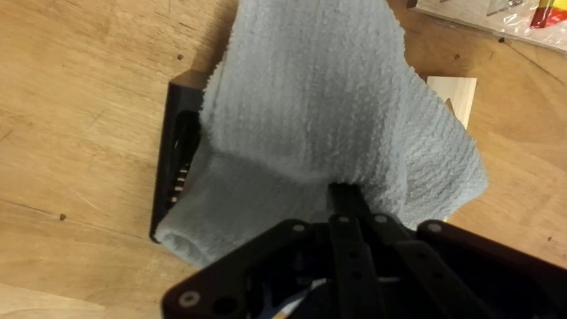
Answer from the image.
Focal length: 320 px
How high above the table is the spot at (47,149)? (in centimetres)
It's 0.0 centimeters up.
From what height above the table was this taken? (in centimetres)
The camera is at 28.1 centimeters.
